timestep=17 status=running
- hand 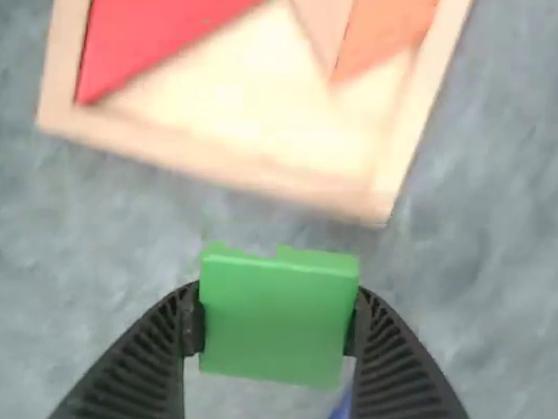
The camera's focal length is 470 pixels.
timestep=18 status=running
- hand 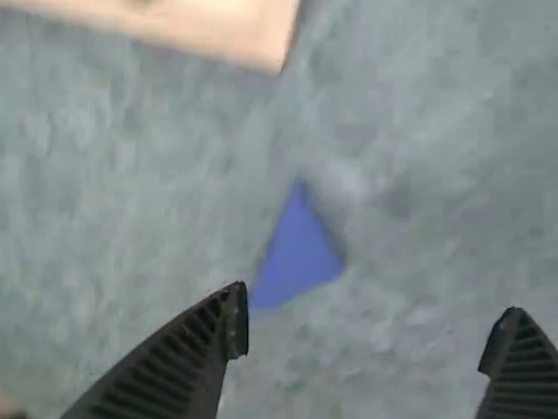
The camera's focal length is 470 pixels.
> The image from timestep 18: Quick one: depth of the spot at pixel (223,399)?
It's roughly 24.4 centimetres from the lens.
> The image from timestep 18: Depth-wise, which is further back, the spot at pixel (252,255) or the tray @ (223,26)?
That would be the spot at pixel (252,255).
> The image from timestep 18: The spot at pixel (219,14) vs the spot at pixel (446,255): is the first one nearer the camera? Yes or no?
Yes
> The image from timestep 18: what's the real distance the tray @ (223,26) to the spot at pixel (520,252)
Best guess: 17.1 centimetres.
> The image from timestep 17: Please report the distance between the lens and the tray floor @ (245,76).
The tray floor @ (245,76) sits about 16.0 centimetres away.
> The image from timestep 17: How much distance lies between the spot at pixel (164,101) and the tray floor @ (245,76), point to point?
They're about 2.8 centimetres apart.
